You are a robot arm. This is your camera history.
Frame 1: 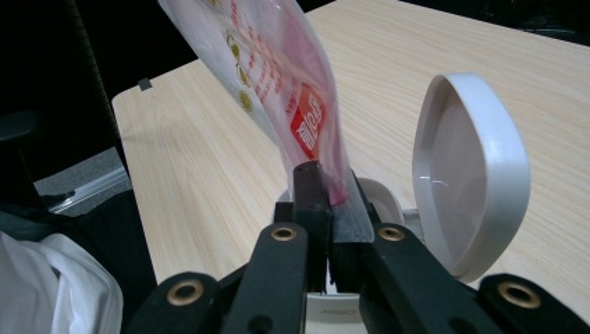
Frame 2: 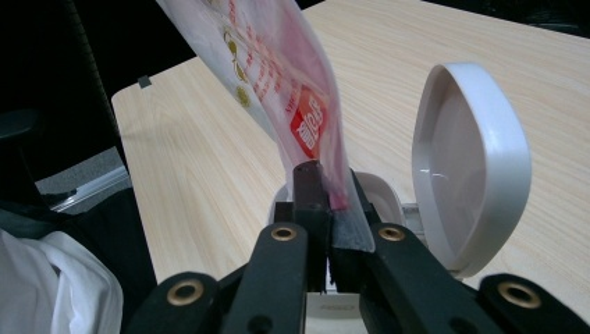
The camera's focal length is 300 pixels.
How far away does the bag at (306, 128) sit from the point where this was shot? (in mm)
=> The camera is 103 millimeters from the bag at (306, 128).
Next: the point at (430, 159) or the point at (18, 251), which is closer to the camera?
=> The point at (430, 159), by the look of it.
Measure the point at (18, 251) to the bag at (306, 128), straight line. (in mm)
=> About 398 millimeters, straight-line.
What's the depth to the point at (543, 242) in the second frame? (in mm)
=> Close to 236 millimeters.
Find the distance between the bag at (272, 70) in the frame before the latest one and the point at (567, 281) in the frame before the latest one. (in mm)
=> Roughly 261 millimeters.
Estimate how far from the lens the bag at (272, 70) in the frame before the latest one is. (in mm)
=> I'd estimate 114 millimeters.
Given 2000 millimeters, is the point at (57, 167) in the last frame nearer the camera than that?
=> yes
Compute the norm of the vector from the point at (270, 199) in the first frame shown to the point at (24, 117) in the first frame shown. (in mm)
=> Close to 394 millimeters.
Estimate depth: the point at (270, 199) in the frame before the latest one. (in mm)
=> That's 323 millimeters.
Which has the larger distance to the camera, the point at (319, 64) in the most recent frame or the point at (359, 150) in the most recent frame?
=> The farther one is the point at (359, 150) in the most recent frame.
